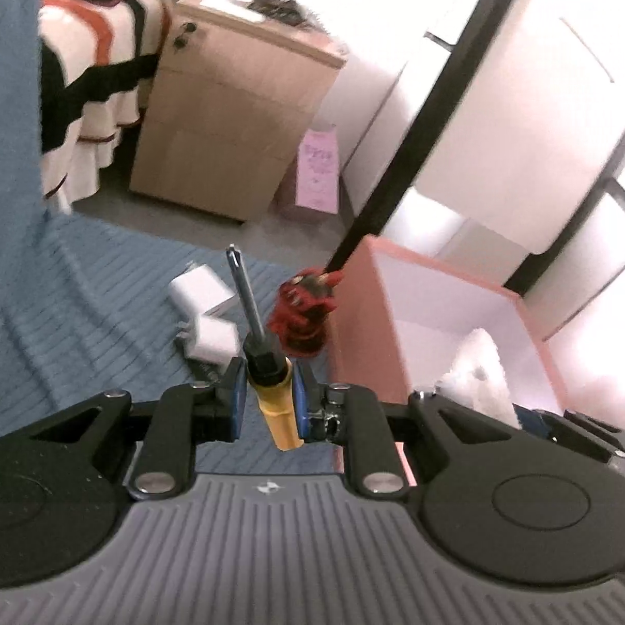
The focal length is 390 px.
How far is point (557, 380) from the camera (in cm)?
40.2
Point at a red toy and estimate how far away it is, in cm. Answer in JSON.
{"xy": [302, 315], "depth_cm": 39.4}
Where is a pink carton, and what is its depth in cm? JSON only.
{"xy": [320, 170], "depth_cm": 126.1}
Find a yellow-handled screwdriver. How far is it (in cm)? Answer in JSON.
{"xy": [266, 367], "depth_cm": 12.9}
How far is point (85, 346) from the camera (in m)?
0.340
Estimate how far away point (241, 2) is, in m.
0.785
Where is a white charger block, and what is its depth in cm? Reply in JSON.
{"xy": [201, 289], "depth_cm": 40.3}
